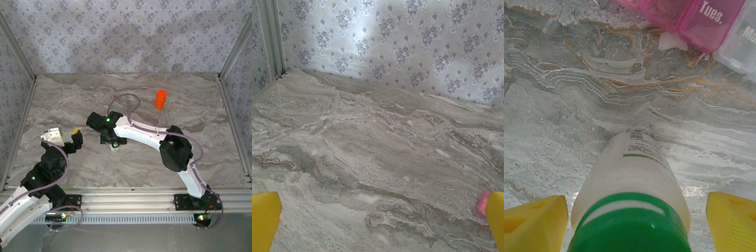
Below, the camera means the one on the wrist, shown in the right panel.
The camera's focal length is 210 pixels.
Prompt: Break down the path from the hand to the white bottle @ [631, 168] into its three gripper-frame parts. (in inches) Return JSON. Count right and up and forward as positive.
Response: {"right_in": -0.1, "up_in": 0.8, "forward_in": 0.0}

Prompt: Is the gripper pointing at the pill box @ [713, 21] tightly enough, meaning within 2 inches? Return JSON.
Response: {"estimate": false}

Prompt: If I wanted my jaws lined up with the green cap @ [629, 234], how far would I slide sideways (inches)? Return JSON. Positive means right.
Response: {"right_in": -0.1}

